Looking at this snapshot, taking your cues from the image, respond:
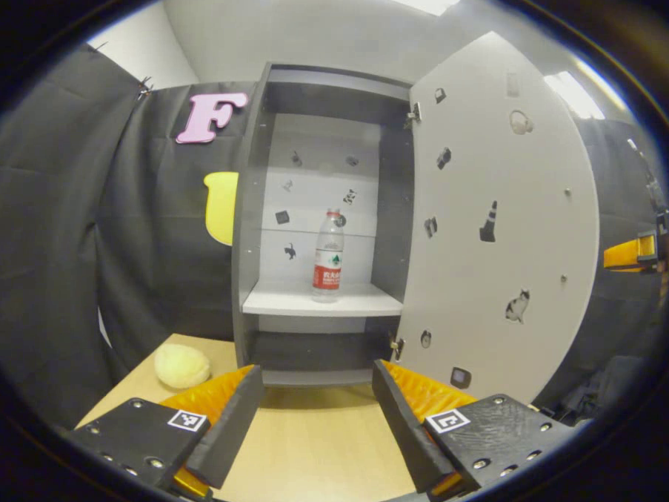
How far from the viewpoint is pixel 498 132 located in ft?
0.814

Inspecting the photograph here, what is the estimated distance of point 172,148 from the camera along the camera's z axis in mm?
765

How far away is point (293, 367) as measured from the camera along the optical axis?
0.544 meters

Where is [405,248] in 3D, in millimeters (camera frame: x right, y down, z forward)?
(173, -8, 554)

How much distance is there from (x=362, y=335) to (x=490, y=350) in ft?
1.774

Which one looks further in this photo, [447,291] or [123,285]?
[123,285]

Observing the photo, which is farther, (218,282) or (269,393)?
(218,282)

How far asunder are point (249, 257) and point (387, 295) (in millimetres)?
384

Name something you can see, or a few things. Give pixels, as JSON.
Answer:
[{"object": "cabinet", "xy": [319, 225]}, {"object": "water bottle", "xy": [327, 256]}]

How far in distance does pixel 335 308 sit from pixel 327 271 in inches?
3.90

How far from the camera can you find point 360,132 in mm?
758

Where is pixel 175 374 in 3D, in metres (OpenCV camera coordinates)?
(-0.438, 0.396, 0.463)

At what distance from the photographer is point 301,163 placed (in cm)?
73.7

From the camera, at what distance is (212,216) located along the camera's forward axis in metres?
0.812

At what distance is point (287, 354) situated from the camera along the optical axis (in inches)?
23.93

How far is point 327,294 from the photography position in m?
0.544

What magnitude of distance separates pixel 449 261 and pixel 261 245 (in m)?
0.569

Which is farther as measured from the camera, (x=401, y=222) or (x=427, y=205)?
(x=401, y=222)
